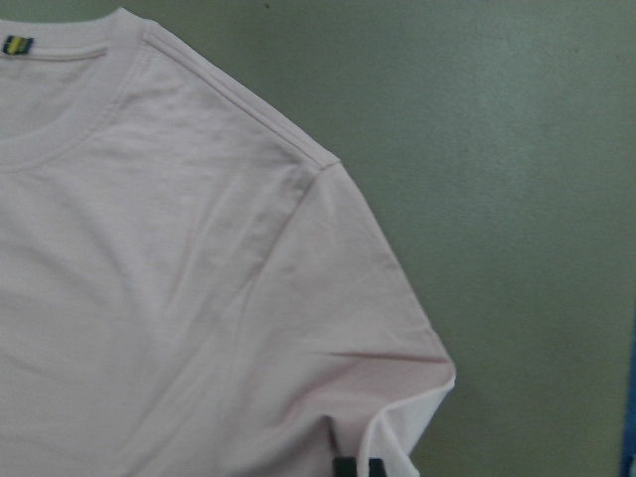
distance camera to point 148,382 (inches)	9
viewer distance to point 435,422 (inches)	8
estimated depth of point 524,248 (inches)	9
